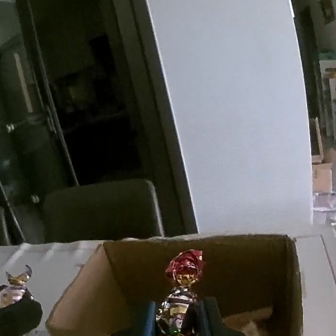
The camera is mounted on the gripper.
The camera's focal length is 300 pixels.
Question: I'd like the distance from the camera to the red-wrapped candy seen at (179,318). In m, please. Roughly is fine.
Answer: It's 0.1 m away.

Question: From this vantage point, how far off is the spot at pixel (191,146) in m? Roughly is fine.
Answer: Somewhere near 1.4 m.

Question: Any idea how far the spot at pixel (191,146) is from the red-wrapped candy seen at (179,318) in m? Roughly is fine.
Answer: My estimate is 1.3 m.

